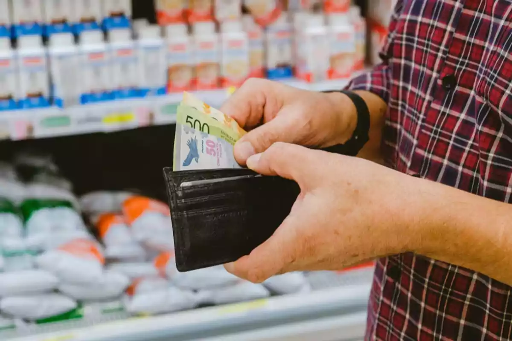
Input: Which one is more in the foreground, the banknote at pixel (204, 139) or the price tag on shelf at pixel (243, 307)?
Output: banknote
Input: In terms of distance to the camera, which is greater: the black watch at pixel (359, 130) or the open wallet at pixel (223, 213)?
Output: black watch
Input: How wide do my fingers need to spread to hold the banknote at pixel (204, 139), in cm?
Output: 6.1
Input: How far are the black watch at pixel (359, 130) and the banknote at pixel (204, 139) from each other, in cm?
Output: 18.1
